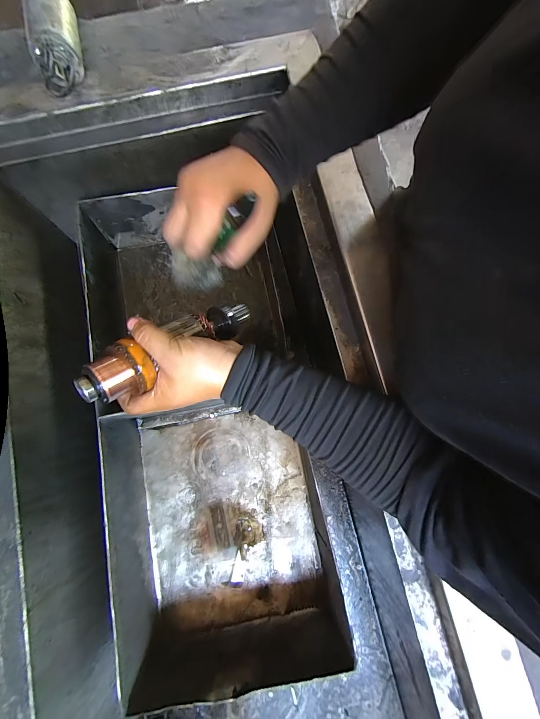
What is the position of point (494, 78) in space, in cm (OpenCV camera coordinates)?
(10.9, -13.6, 14.9)

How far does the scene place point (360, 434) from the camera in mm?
227

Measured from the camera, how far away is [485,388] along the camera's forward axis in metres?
0.14

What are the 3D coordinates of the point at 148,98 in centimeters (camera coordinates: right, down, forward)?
(-15.7, -33.2, 38.4)

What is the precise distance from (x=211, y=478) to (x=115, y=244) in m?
0.45

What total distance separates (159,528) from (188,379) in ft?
1.14

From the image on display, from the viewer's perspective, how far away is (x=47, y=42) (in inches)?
13.07

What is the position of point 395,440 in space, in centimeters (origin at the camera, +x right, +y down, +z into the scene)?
(9.8, 6.6, 22.2)

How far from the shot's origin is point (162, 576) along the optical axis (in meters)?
0.43

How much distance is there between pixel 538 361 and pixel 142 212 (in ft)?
1.75

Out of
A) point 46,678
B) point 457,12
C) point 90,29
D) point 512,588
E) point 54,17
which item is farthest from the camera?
point 90,29

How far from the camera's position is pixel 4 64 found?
1.246 feet

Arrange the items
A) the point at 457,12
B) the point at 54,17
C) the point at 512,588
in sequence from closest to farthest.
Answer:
the point at 512,588, the point at 457,12, the point at 54,17

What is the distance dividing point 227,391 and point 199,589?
39.0cm

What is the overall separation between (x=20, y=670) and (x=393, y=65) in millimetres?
617

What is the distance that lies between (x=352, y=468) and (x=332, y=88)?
0.961 feet

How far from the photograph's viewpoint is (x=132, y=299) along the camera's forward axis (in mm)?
522

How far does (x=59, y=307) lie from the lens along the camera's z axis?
44.9cm

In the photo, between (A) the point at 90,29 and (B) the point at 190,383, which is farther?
(A) the point at 90,29

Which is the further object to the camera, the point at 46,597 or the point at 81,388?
the point at 46,597

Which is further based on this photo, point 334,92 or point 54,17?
point 54,17

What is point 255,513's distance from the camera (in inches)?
17.81

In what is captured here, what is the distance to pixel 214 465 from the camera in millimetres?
465
